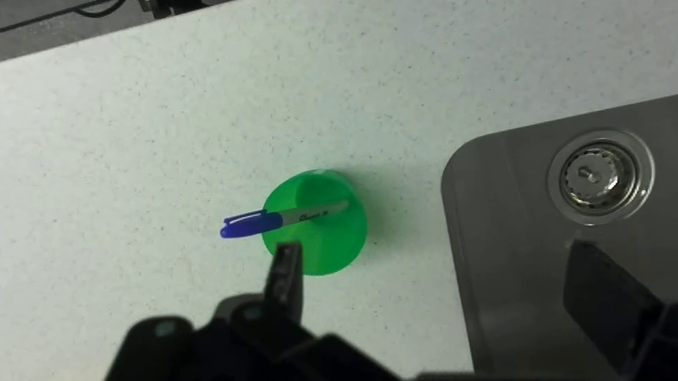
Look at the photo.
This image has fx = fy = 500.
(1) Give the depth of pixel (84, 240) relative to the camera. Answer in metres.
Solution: 0.466
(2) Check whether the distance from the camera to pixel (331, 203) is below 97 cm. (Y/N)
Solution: Y.
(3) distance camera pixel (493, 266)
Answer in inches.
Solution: 17.5
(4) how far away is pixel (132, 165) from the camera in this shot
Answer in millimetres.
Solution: 445
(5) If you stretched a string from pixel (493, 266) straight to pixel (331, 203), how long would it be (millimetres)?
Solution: 162
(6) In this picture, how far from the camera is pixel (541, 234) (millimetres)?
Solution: 437
